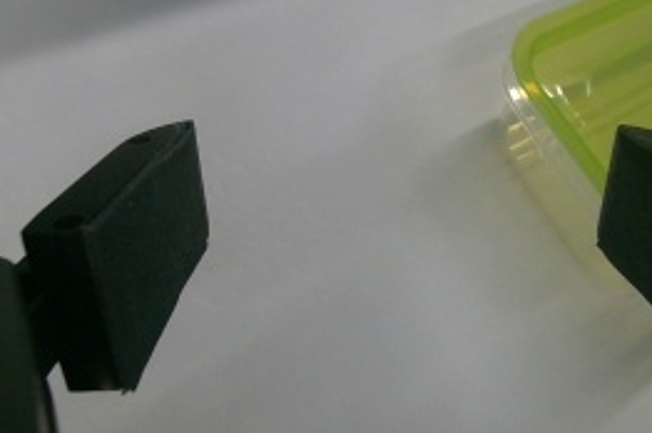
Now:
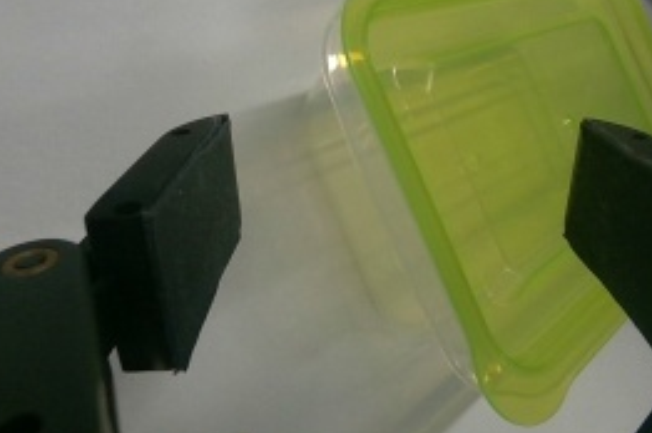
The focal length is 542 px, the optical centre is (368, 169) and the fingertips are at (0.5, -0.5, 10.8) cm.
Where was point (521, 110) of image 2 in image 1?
out of view
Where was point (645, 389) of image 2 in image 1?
out of view
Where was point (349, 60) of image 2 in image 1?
[524, 87]
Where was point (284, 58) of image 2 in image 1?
[477, 95]
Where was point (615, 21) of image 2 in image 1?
out of view
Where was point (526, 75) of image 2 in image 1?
out of view
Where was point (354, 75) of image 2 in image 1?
[530, 97]
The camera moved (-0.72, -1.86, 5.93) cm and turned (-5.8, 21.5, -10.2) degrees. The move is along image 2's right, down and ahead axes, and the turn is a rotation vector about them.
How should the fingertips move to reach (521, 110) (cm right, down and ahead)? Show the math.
Match in image 1: out of view, so can't triangulate
Depth ≈ 21.9 cm
Right of the camera = (x - centre x) × depth / focal length = (521 - 368) × 21.9 / 542 = 6.2 cm
Down from the camera = (y - centre y) × depth / focal length = (110 - 169) × 21.9 / 542 = -2.4 cm
From the fingertips = (right, down, depth) - fingertips = (6.2, -2.4, 21.9) - (0.5, -0.5, 10.8) = (5.7, -1.9, 11.1) cm
Is that point where the fingertips would close? no
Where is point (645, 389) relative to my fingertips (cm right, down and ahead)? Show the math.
Match in image 1: out of view, so can't triangulate
Depth ≈ 23.1 cm
Right of the camera ≈ 11.9 cm
Down from the camera ≈ 9.5 cm
From the fingertips = (right, down, depth) - fingertips = (11.9, 9.5, 23.1) - (0.5, -0.5, 10.8) = (11.4, 10.0, 12.3) cm
Is that point where the fingertips would close? no
